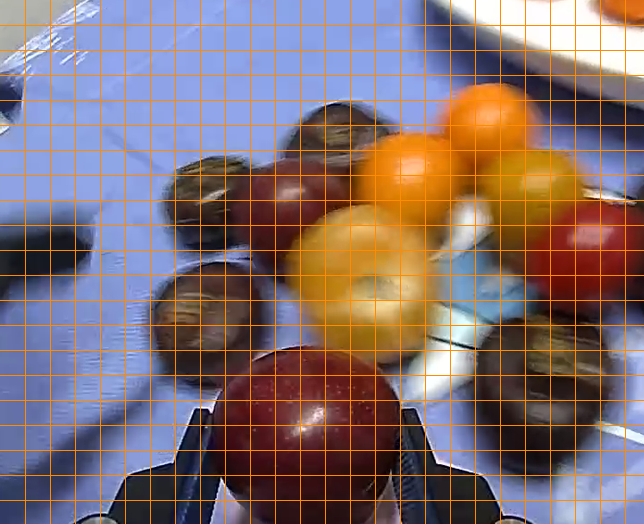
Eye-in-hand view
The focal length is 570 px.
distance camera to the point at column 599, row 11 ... 245 millimetres
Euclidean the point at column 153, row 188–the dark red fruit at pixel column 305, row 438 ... 177 millimetres
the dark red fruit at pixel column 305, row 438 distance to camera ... 98 millimetres
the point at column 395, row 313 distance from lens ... 147 millimetres
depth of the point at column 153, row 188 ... 247 millimetres
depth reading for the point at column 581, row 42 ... 232 millimetres
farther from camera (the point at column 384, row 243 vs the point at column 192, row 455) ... the point at column 384, row 243
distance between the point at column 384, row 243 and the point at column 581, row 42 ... 166 millimetres
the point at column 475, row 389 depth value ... 137 millimetres
